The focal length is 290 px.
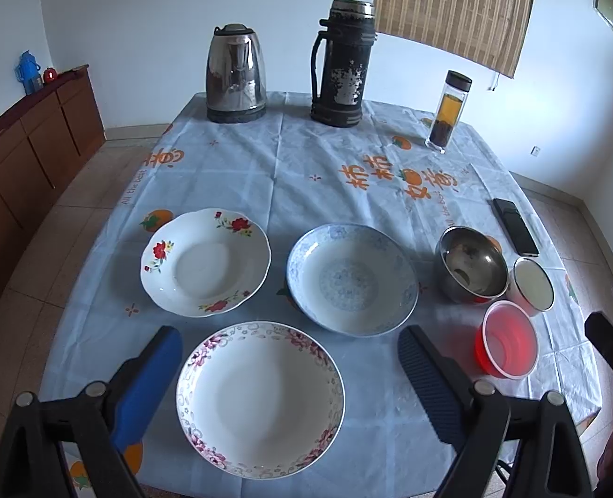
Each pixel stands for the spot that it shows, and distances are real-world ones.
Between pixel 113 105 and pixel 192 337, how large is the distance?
247.0 cm

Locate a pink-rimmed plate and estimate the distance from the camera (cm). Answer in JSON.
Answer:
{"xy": [260, 399], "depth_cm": 28.0}

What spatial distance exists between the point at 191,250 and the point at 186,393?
209 mm

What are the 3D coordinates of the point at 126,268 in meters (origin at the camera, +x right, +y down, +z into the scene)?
(-0.266, 0.029, 0.364)

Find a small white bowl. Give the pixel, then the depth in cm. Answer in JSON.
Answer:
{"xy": [532, 289], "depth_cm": 40.5}

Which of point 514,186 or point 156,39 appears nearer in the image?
point 514,186

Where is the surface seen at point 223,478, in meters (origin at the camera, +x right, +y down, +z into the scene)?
(-0.082, 0.242, 0.220)

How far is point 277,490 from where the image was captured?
0.219 meters

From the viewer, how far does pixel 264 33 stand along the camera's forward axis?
1466 mm

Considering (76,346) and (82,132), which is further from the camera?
(82,132)

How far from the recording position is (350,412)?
283mm

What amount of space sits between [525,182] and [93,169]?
12.787 ft

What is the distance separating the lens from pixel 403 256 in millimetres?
393

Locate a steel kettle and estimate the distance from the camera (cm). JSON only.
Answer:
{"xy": [235, 73], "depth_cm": 56.5}

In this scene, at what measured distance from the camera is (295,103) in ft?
2.467

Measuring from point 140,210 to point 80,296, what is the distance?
187 mm

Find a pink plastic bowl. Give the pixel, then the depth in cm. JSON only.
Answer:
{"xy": [506, 345], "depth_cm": 34.4}

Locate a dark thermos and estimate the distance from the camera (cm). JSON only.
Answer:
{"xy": [344, 63], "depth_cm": 54.9}

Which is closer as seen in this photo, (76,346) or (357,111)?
(76,346)

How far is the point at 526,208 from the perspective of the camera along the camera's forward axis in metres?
0.577

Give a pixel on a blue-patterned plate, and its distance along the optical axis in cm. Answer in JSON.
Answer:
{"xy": [352, 277], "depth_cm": 39.2}

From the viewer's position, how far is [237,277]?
14.55 inches

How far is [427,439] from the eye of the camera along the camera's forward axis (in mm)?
263
